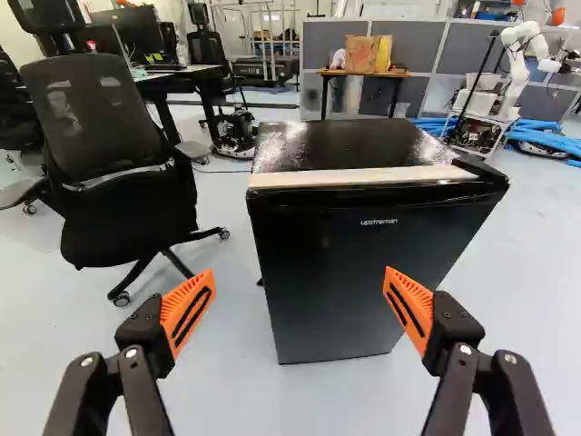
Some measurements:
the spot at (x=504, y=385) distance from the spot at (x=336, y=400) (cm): 86.0
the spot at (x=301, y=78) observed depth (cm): 300.1
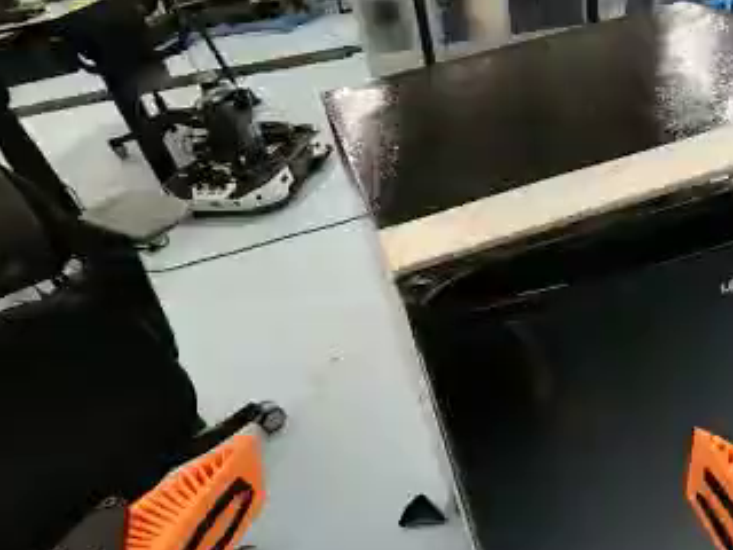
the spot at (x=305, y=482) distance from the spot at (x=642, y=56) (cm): 100.6
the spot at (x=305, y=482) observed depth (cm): 116.0
